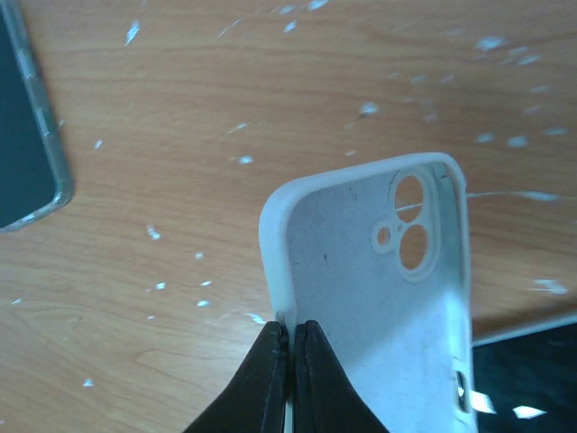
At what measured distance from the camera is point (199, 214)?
19.8 cm

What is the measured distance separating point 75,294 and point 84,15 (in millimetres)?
180

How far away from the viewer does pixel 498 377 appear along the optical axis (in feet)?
0.473

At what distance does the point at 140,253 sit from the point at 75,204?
0.060 m

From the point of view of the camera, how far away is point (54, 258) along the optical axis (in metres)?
0.236

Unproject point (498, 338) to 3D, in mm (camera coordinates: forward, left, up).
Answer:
(143, -86, -51)

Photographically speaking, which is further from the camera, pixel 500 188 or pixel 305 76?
pixel 305 76

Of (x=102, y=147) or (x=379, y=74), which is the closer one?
(x=379, y=74)

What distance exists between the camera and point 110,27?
21.5cm

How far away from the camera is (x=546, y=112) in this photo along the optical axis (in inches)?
5.66

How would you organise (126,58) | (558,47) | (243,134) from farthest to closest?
(126,58) > (243,134) > (558,47)

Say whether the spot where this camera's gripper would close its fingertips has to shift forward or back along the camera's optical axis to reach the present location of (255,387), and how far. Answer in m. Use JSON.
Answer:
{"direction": "back", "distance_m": 0.035}

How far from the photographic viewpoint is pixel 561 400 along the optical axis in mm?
138

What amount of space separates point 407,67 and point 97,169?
0.189 meters

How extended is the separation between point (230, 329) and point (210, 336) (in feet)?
0.045

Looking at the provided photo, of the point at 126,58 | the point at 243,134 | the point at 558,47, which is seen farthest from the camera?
the point at 126,58

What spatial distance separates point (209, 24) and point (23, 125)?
14.1 centimetres

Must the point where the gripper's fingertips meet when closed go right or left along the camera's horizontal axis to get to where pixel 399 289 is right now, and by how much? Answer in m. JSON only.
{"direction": "right", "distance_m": 0.033}

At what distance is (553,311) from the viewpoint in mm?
145

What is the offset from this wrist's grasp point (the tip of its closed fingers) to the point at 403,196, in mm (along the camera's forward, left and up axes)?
(65, -51, 41)

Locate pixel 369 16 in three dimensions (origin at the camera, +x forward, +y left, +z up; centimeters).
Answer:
(16.6, -3.8, 9.4)

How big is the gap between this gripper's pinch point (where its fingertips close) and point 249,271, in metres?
0.097

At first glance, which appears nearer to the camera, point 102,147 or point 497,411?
point 497,411

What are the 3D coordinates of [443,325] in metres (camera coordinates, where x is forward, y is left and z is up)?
(0.122, -0.054, -0.038)

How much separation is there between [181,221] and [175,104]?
6.7cm

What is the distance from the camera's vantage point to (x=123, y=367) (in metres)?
0.220

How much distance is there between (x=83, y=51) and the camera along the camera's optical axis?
22.2cm
